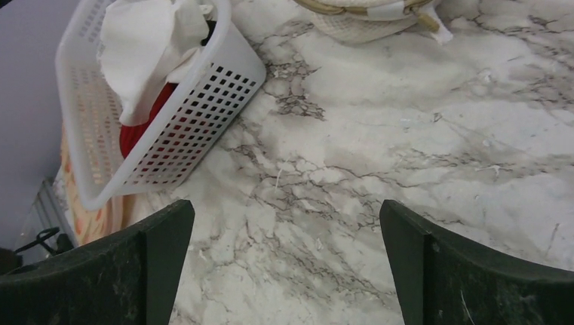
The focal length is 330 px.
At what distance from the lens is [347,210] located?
0.28 metres

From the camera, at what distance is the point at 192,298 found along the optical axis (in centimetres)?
37.3

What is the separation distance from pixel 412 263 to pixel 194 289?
1.065 feet

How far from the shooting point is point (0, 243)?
72.6 centimetres

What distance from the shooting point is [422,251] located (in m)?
0.10

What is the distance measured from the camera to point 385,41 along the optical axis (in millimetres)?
293

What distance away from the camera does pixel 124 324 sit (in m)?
0.09

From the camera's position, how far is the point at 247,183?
360mm

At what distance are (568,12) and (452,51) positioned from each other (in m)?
0.07

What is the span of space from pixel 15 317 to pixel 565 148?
0.27 metres

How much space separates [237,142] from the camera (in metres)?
0.38

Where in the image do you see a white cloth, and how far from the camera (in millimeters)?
[151, 42], 359 millimeters

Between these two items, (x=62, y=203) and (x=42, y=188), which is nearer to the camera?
(x=62, y=203)

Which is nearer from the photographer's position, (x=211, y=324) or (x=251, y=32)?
(x=211, y=324)

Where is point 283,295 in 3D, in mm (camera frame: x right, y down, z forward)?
(-3, 123, 301)

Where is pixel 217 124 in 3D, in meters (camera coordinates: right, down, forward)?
(-0.077, -0.043, 0.367)

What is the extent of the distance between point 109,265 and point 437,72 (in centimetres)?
26.0

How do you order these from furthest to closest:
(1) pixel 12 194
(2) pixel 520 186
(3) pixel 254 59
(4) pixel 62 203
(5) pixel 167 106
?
(1) pixel 12 194, (4) pixel 62 203, (3) pixel 254 59, (5) pixel 167 106, (2) pixel 520 186

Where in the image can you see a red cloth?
[139,133]
